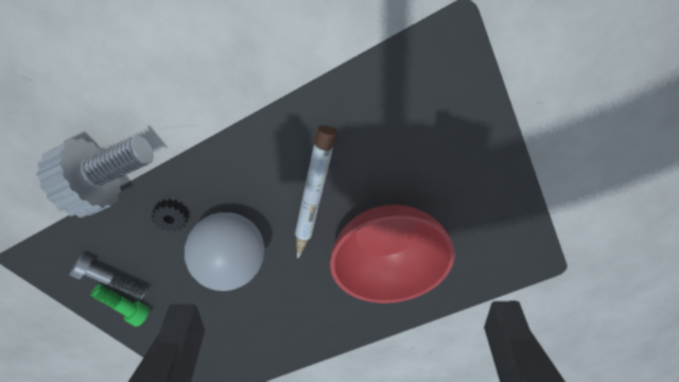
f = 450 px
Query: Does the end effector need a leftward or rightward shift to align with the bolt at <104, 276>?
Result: left
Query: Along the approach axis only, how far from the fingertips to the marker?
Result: 0.171 metres
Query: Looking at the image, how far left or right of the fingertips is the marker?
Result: 0.018 metres to the left
